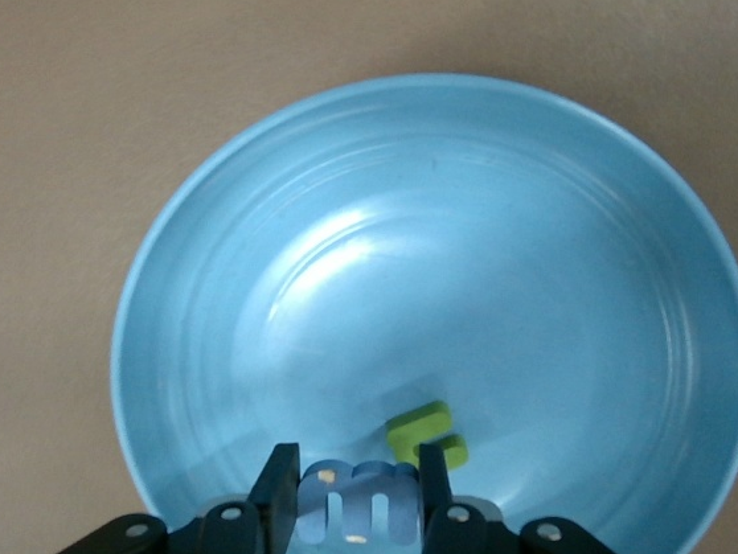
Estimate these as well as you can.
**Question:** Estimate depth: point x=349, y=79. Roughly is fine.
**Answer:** 6 in.

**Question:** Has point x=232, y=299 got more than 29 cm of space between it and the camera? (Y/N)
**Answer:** N.

